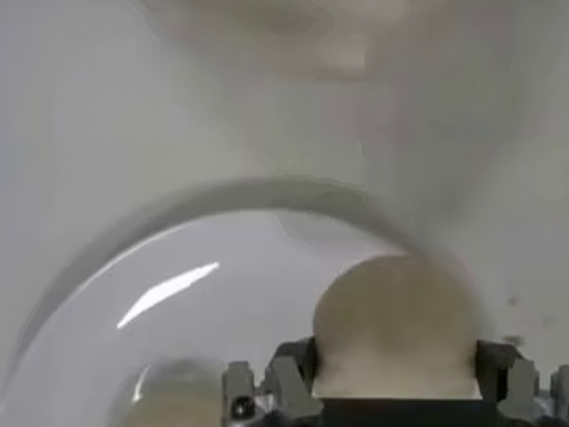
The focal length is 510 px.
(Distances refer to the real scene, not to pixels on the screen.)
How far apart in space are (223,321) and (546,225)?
255 mm

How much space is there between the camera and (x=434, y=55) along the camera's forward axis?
1.273ft

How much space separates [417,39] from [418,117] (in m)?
0.062

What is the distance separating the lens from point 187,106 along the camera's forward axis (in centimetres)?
38.1

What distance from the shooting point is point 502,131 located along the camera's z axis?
0.382 metres

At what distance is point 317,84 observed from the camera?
383mm

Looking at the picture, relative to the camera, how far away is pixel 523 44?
1.280 feet

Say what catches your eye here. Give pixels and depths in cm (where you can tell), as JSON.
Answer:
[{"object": "plate", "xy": [130, 315], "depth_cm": 35.7}, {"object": "held baozi", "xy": [393, 315]}]

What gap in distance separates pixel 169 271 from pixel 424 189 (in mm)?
191

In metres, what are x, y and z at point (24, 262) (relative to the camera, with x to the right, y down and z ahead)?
(-0.169, 0.033, 0.369)

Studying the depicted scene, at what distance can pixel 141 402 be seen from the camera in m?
0.355

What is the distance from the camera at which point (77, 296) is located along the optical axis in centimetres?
35.4

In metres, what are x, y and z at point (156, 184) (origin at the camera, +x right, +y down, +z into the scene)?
(-0.086, -0.020, 0.375)

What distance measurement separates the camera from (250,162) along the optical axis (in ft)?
1.236

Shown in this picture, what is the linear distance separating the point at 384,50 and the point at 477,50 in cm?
7.7
